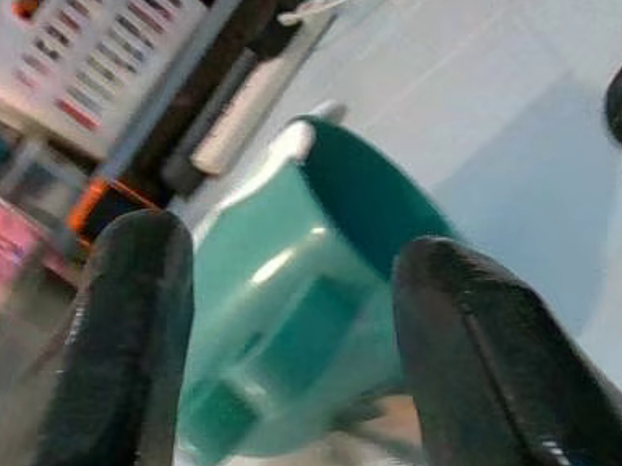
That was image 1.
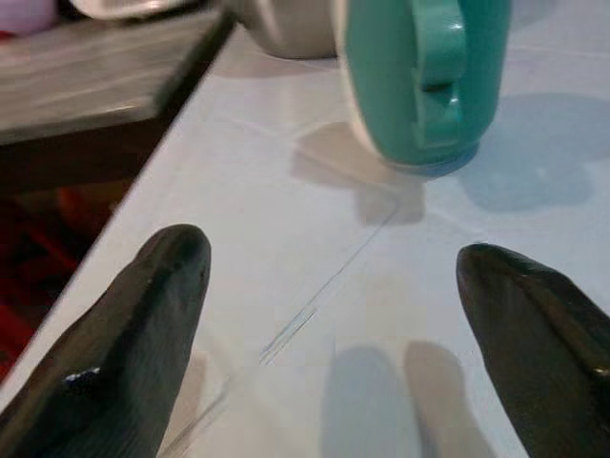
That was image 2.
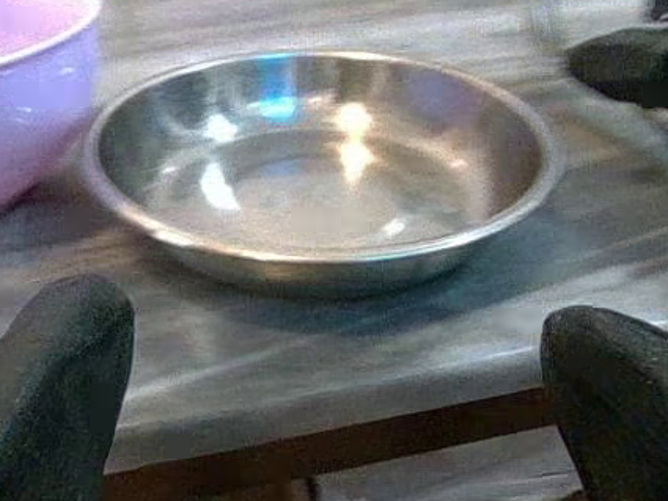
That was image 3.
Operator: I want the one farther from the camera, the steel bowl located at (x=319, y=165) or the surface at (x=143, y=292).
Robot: Looks like the steel bowl located at (x=319, y=165).
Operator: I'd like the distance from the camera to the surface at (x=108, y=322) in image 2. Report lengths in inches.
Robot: I'd say 2.5in.
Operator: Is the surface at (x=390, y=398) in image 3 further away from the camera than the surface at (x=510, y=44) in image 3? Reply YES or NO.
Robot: NO
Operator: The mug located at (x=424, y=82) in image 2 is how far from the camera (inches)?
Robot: The camera is 5.4in from the mug located at (x=424, y=82) in image 2.
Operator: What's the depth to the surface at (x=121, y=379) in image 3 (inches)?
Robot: Close to 3.6in.
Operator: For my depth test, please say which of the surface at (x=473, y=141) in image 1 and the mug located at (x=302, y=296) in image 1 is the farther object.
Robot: I think the surface at (x=473, y=141) in image 1.
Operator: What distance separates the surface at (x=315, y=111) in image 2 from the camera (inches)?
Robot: 11.4in.
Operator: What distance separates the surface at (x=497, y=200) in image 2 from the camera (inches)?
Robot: It's about 7.1in away.
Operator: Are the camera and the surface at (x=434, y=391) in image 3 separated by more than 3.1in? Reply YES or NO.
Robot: YES
